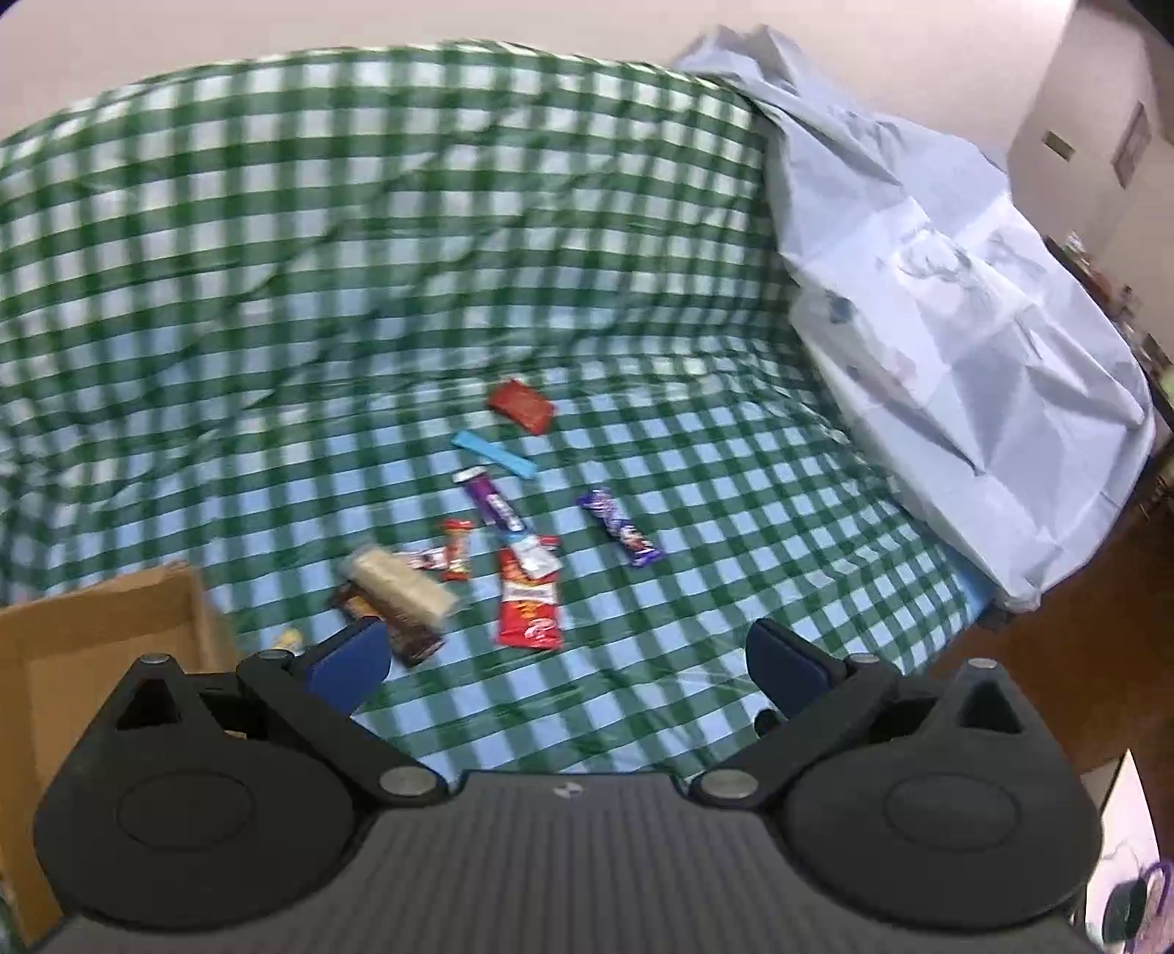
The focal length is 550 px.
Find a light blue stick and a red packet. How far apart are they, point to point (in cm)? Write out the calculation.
Light blue stick: pixel (491, 453), depth ≈ 67.1 cm
Red packet: pixel (520, 403), depth ≈ 71.7 cm
Difference in the image plane ≈ 7.5 cm
Depth difference = 71.7 − 67.1 = 4.6 cm
Distance = √(difference in the image plane² + depth difference²) = √(7.5² + 4.6²) = 8.8 cm
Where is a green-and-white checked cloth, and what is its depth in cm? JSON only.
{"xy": [733, 514], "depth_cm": 70.8}
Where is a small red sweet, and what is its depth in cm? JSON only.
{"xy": [456, 549], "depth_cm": 58.5}
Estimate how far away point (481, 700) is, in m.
0.503
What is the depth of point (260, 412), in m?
0.592
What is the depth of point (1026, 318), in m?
0.678
